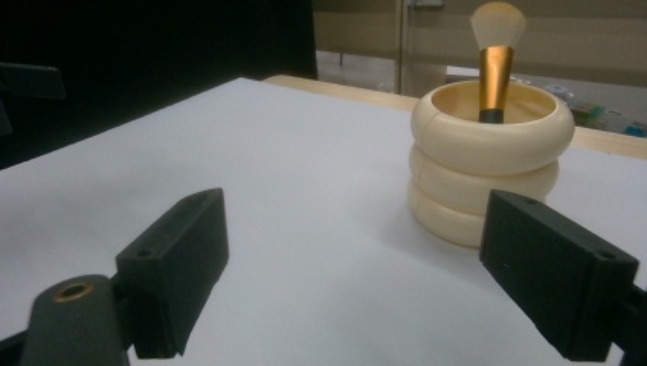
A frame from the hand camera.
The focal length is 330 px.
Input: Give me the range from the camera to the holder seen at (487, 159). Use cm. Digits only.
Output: 19.7
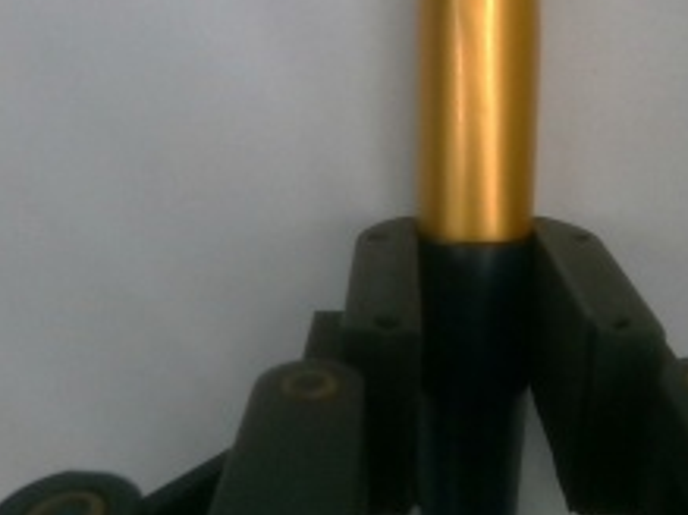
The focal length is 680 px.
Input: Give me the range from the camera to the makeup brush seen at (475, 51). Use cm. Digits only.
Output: 7.6
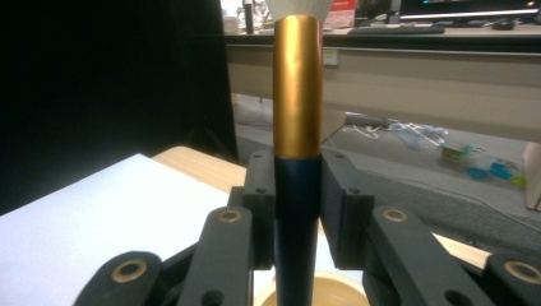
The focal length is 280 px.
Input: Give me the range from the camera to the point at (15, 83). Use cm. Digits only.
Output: 75.0
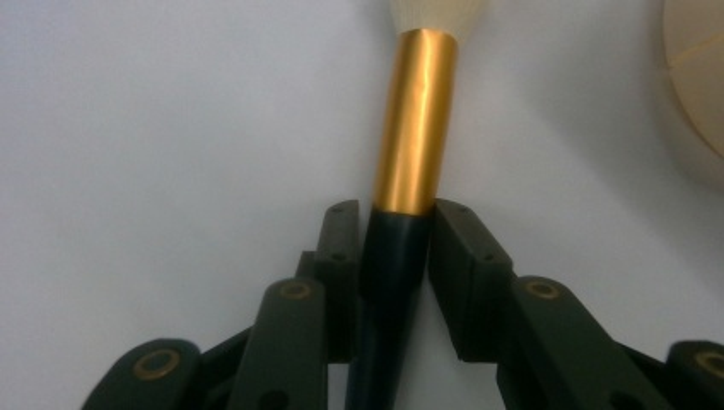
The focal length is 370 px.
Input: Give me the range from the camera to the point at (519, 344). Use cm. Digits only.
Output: 6.0
